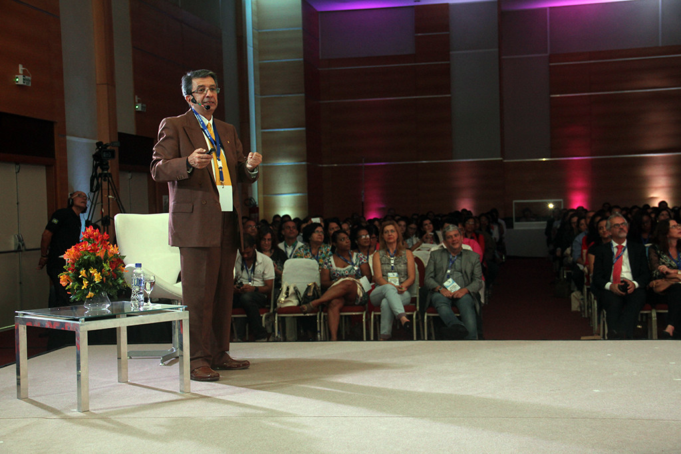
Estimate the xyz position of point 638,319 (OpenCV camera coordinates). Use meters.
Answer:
(2.45, 0.76, 5.43)

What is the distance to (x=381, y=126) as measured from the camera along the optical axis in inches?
589

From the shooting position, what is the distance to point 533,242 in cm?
1480

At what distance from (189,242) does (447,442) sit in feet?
5.37

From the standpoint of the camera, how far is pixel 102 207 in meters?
7.17

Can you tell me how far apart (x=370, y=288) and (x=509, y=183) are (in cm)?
989

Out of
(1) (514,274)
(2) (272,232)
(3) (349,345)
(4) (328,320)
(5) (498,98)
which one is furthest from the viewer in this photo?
(5) (498,98)

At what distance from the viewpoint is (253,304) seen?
562cm

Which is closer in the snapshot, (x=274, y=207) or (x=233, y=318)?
(x=233, y=318)

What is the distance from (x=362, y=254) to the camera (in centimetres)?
606

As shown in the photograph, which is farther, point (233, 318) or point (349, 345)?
point (233, 318)

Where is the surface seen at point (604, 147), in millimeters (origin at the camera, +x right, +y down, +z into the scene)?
(5844, -1769, 14625)

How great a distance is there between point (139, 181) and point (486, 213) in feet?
24.1

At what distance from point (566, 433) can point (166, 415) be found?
5.19ft

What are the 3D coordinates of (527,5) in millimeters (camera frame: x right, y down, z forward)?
(4092, -4858, 14477)

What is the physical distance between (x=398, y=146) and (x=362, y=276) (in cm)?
941

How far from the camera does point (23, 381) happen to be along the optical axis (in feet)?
10.3

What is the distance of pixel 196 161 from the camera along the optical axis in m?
3.04

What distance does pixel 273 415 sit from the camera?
2693 mm

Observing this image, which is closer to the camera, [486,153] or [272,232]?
[272,232]

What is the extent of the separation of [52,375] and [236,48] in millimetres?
10171

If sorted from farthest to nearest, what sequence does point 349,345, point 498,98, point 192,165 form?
point 498,98, point 349,345, point 192,165

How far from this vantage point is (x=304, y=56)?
13875 mm
